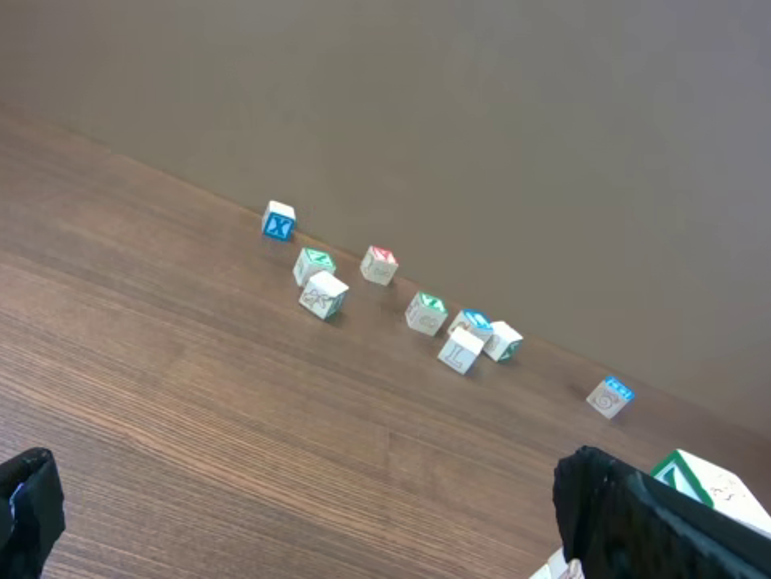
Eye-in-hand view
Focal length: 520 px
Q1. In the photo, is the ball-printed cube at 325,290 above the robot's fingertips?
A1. yes

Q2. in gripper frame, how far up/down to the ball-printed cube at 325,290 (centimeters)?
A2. 14 down

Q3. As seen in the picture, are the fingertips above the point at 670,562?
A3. yes

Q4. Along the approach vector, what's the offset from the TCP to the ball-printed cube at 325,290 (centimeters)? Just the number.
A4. 36

